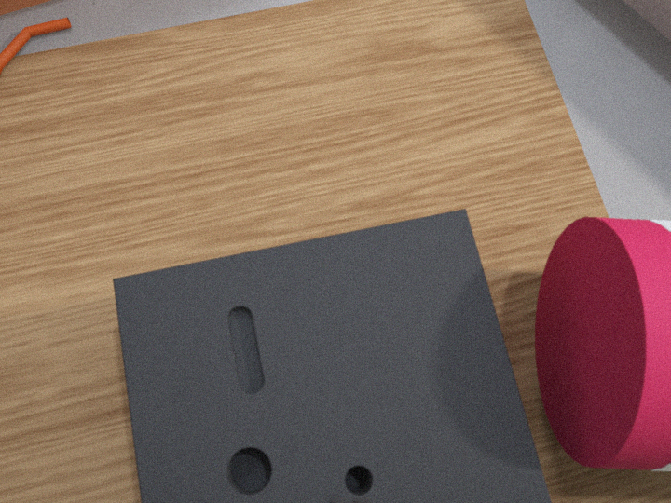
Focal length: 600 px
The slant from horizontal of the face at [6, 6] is 90°.
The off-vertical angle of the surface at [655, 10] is 0°.
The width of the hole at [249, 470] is 1.2 cm.
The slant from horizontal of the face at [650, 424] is 40°.
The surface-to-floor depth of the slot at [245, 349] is 0.3 cm.
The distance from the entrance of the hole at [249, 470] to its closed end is 0.9 cm.
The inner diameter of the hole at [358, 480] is 0.7 cm.
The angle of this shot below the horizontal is 74°.
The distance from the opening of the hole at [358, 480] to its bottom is 1.2 cm.
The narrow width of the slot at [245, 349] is 0.7 cm.
